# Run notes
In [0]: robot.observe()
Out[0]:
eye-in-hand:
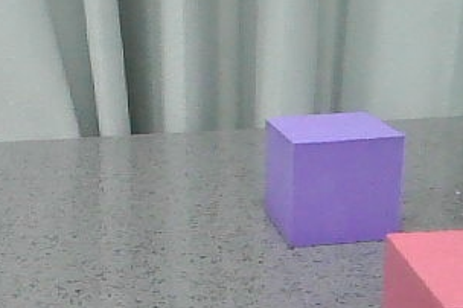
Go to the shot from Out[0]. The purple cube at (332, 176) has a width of 8.0 cm.
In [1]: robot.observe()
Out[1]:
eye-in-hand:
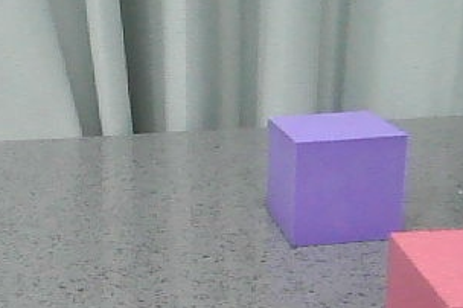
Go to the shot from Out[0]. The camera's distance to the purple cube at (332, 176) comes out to 40.0 cm.
